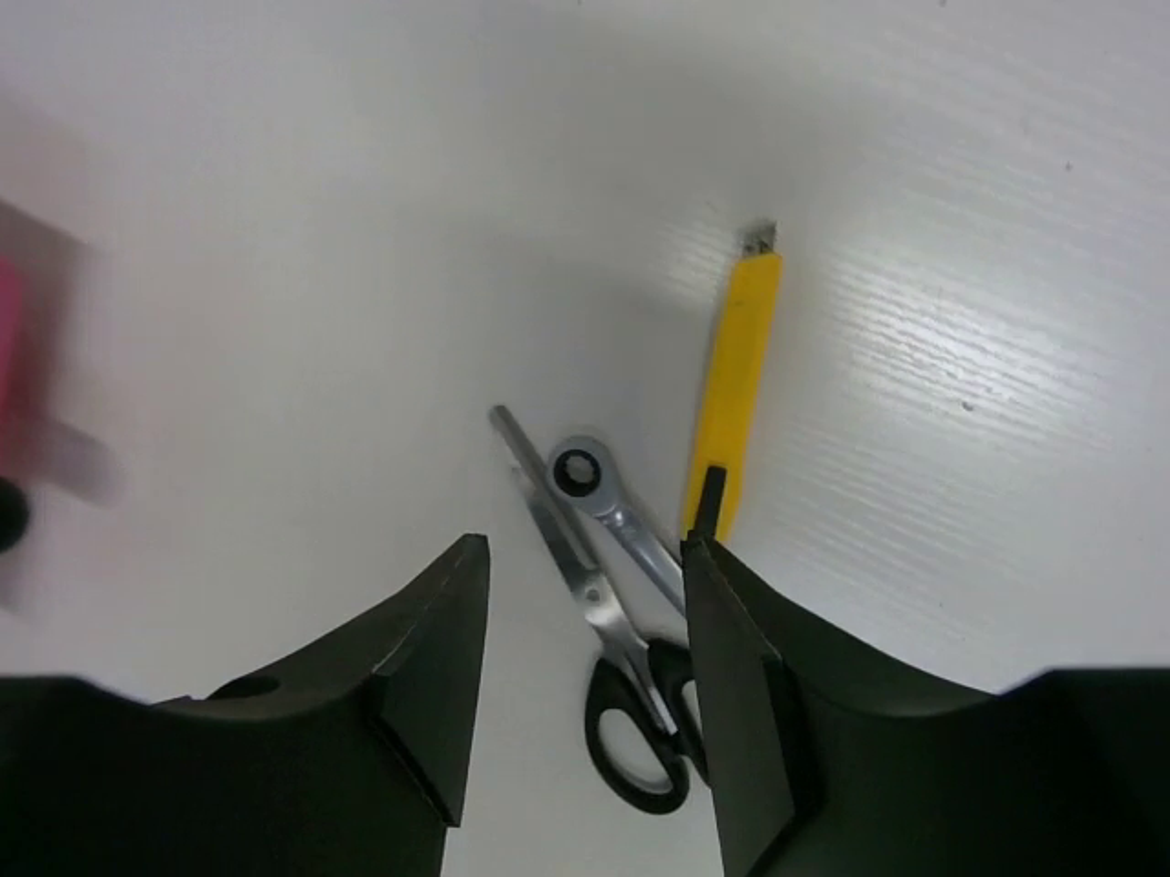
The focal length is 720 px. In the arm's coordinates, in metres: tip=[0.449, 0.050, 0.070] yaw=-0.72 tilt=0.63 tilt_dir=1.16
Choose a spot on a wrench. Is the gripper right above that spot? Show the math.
Wrench: pixel (582, 474)
Spot straight below the gripper: (649, 443)
Gap right in the picture ≈ -0.023 m
Gap up in the picture ≈ -0.012 m
Picture right, in the arm's axes = (cos(yaw), sin(yaw)) = (cos(-0.72), sin(-0.72)) = (0.752, -0.659)
Picture up, in the arm's axes = (-sin(yaw), cos(yaw)) = (0.659, 0.752)
Move = gap right × picture right + gap up × picture up = -0.023 × (0.752, -0.659) + (-0.012) × (0.659, 0.752) = (-0.025, 0.006) m
Target = tip + move = (0.449, 0.050) + (-0.025, 0.006) = (0.424, 0.056) m
Length of the move = √((-0.025)² + 0.006²) = 0.026 m
Lined up (within 0.02 m)? 0.026 ≥ 0.02, so no
